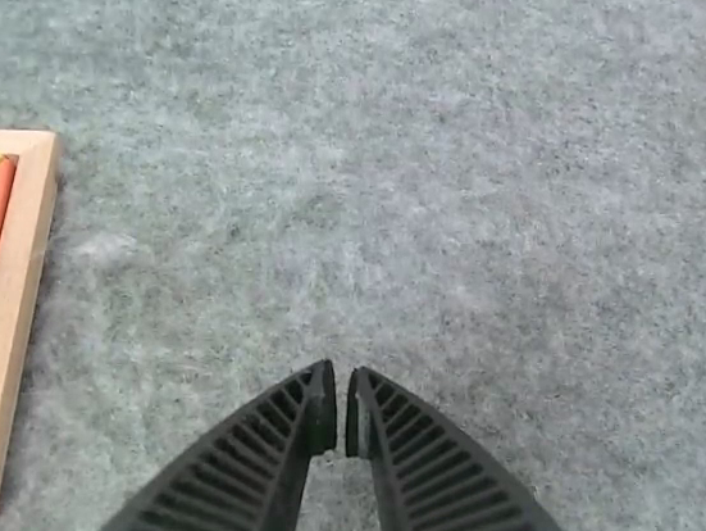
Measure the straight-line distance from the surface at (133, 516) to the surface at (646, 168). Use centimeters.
21.3 centimeters
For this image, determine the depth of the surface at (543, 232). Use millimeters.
207 millimeters
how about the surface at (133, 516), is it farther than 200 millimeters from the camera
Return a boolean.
false
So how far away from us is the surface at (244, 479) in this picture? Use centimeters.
9.6 centimeters
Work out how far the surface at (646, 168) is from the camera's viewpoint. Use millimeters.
224 millimeters
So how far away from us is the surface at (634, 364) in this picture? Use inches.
7.4 inches
